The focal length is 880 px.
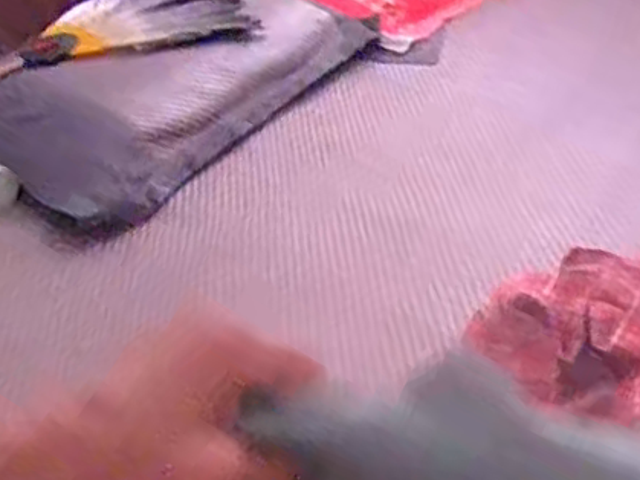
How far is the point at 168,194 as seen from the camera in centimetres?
110.6

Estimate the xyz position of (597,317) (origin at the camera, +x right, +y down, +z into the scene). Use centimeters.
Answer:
(22.2, 6.2, 69.4)

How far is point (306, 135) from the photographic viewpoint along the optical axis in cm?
123.0

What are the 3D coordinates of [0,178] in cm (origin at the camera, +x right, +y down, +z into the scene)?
(-39.0, -7.5, 108.2)

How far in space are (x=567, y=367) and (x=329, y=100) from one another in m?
0.682

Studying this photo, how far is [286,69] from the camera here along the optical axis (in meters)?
1.272

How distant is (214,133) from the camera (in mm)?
1145

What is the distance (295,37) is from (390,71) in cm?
15.3

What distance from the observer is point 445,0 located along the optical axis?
155.3 cm

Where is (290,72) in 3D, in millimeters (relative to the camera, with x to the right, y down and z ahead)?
(-41, -239, 1271)

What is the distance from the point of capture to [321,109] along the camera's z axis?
1.260m

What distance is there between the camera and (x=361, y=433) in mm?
369

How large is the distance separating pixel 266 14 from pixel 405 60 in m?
0.225

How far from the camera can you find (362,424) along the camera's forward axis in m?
0.368

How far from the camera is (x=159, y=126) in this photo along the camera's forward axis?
1.121 meters

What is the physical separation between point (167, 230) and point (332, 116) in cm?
29.9

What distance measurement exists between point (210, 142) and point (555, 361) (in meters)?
0.596

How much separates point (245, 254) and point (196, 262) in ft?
0.231
